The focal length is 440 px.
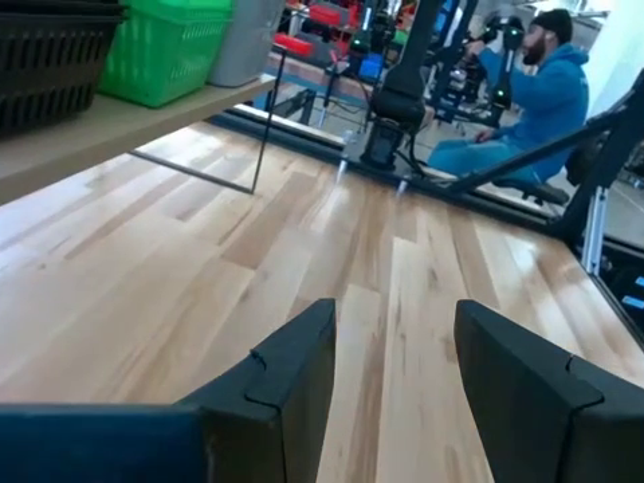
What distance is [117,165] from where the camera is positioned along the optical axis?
534 mm

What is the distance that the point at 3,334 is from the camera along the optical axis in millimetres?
295

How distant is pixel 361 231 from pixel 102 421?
527 mm

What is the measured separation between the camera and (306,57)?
1952 mm

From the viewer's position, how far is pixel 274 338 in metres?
0.082

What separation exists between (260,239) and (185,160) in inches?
7.79

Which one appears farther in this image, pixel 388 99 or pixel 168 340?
pixel 388 99

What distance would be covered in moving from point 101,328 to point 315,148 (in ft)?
1.677

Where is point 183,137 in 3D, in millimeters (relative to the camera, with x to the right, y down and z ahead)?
(-204, -154, 667)

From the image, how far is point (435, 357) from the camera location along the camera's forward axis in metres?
0.380

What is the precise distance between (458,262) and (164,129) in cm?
40.1

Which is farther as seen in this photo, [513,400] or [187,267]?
[187,267]

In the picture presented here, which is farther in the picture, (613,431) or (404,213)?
(404,213)

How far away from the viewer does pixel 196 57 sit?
0.306m

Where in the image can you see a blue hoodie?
[521, 93]

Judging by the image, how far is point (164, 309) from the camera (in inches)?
13.77

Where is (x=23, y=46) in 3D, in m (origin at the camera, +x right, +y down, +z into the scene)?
(-0.115, -0.076, 0.179)

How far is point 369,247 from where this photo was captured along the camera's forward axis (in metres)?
0.526
